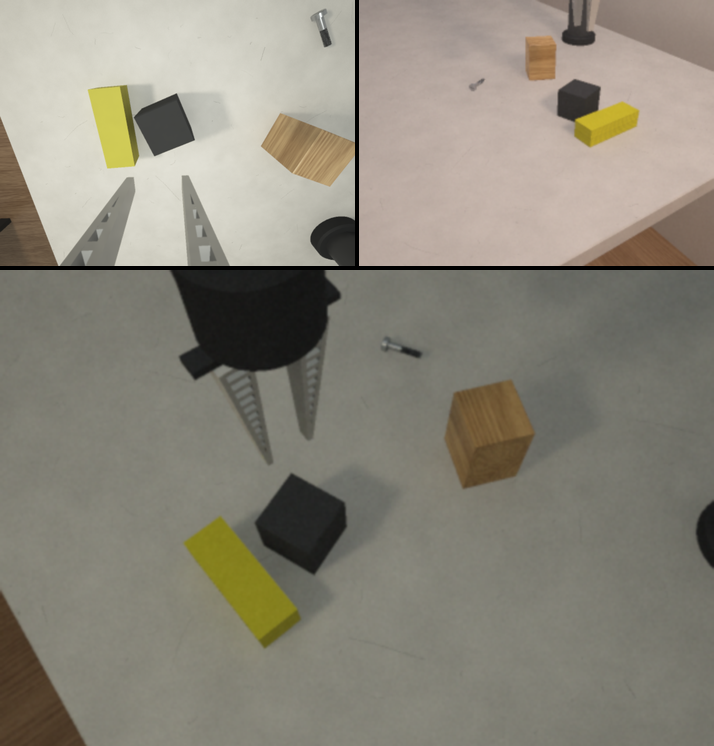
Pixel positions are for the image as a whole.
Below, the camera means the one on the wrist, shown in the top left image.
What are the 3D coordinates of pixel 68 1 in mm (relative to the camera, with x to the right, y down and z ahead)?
(-128, -155, 204)

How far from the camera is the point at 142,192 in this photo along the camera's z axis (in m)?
0.295

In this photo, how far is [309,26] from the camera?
216 millimetres

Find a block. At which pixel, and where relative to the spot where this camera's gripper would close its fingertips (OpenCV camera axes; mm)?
(164,125), offset (-3, -39, 96)

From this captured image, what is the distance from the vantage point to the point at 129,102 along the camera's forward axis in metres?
0.239

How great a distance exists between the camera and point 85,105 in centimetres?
24.4

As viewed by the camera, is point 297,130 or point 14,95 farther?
point 14,95

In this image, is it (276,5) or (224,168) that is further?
(224,168)

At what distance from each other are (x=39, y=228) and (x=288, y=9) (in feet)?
5.737

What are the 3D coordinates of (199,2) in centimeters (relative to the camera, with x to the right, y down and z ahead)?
(2.6, -15.6, 20.6)

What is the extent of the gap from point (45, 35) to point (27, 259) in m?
1.873

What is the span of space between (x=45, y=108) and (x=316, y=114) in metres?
0.392

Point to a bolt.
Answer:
(322, 27)

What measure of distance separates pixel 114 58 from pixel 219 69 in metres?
0.138

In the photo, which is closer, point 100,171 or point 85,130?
point 85,130

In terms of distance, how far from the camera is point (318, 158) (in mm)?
189

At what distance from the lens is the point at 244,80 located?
23.6 cm

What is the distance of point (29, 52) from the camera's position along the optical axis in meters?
0.221

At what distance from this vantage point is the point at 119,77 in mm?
233
